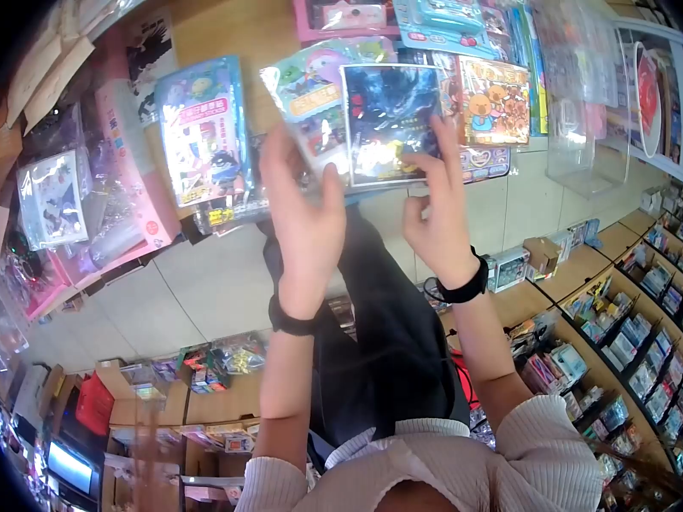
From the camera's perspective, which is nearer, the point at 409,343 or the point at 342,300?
the point at 409,343

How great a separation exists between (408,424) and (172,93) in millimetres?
525

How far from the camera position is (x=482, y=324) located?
286 mm

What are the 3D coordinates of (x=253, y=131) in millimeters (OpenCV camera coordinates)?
(-95, -132, 246)

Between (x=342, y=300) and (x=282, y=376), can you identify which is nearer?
(x=282, y=376)

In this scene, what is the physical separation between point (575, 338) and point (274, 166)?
1.847 m

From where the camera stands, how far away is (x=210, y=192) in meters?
0.247

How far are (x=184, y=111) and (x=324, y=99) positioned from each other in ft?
0.466

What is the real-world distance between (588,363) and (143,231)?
1.884 metres

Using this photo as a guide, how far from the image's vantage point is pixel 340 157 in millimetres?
238

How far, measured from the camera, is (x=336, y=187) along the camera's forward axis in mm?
219

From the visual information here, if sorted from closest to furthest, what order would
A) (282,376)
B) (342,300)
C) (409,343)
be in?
(282,376) < (409,343) < (342,300)

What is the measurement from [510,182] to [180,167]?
1.483 metres

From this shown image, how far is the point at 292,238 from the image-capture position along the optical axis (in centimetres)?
21.5

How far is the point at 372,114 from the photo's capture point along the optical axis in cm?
21.7

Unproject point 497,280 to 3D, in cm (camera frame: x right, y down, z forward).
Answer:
(94.9, 14.2, 140.3)

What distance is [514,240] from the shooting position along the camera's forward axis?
1404mm

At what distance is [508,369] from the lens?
0.275m

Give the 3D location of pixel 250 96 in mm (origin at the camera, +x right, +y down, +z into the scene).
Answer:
(-98, -167, 228)

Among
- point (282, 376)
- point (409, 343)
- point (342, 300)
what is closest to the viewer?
point (282, 376)

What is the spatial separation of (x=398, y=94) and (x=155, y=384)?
1809 mm

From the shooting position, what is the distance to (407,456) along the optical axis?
0.656 feet
